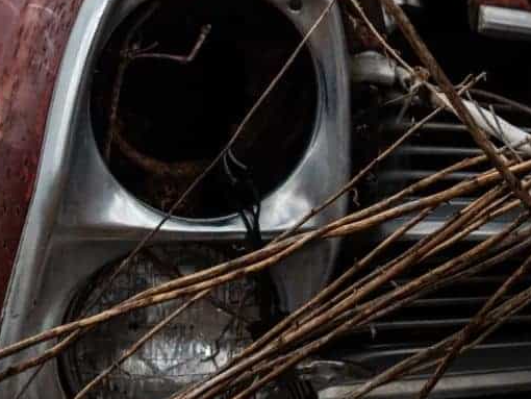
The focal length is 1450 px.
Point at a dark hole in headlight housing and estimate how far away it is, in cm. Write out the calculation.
Location: (201, 97)
Edge pixels: (126, 186), (280, 7)
Span in pixels = √((280 − 126)² + (186 − 7)²) = 236 px
Real span ≈ 17.1 cm
Distance from the camera = focal length × real span ÷ span in pixels = 1450 × 17.1 ÷ 236 = 105.1 cm
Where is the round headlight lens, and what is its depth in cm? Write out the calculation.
Location: (162, 349)
Edge pixels: (69, 390), (250, 279)
Span in pixels = √((250 − 69)² + (390 − 279)²) = 212 px
Real span ≈ 14.5 cm
Distance from the camera = focal length × real span ÷ span in pixels = 1450 × 14.5 ÷ 212 = 99.2 cm
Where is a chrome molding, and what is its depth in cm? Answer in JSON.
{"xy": [114, 214], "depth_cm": 96.6}
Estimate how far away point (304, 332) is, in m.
0.94
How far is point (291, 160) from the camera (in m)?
1.06
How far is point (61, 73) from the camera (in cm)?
96.8
